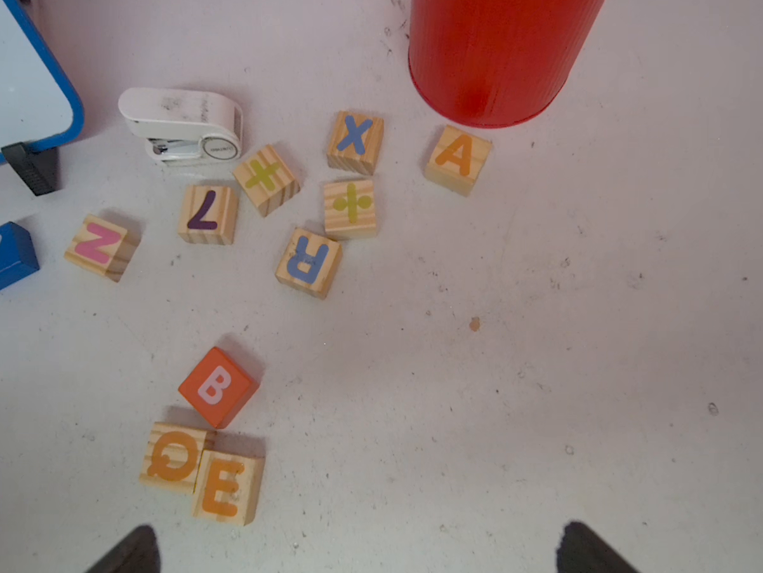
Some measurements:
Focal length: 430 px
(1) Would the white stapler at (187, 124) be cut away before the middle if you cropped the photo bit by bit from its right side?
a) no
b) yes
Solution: a) no
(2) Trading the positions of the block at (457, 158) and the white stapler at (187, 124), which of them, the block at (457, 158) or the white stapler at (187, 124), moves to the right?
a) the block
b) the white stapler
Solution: b) the white stapler
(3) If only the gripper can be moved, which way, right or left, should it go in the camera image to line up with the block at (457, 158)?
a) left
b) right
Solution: b) right
